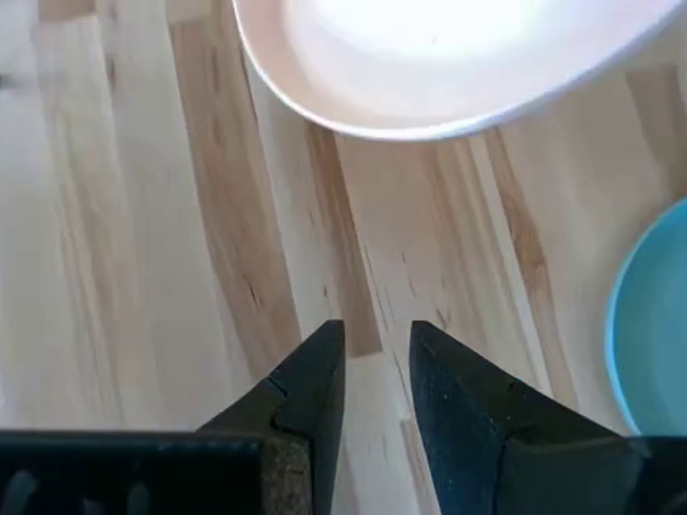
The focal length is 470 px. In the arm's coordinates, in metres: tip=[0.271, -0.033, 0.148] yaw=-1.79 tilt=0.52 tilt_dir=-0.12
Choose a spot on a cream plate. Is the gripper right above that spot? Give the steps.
Cream plate: pixel (437, 65)
Spot straight below the gripper: (375, 341)
Offset right in the picture ≈ 0.019 m
Offset up in the picture ≈ 0.089 m
Picture right, in the arm's axes = (cos(yaw), sin(yaw)) = (cos(-1.79), sin(-1.79)) = (-0.217, -0.976)
Picture up, in the arm's axes = (-sin(yaw), cos(yaw)) = (0.976, -0.217)
Move = offset right × picture right + offset up × picture up = 0.019 × (-0.217, -0.976) + 0.089 × (0.976, -0.217) = (0.083, -0.038) m
New position = tip + move = (0.271, -0.033) + (0.083, -0.038) = (0.354, -0.071) m
Distance to move = √(0.083² + (-0.038)²) = 0.091 m
Lined up (within 0.02 m)? 0.091 ≥ 0.02, so no
